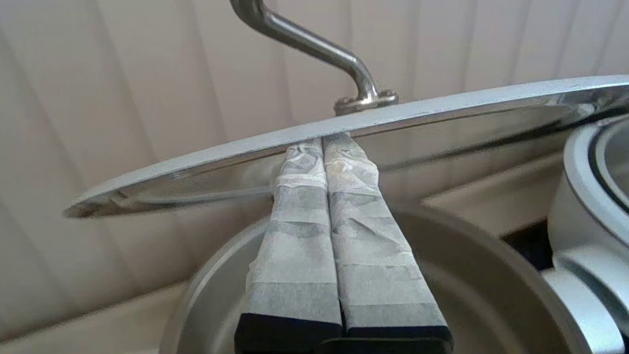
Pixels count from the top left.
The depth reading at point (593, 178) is 15.9 in.
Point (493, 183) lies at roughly 21.5 in from the camera.
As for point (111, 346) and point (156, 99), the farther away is point (111, 346).
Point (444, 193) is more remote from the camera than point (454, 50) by 3.4 in.
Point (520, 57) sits 19.4 in from the camera.
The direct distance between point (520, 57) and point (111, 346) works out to 23.1 in.
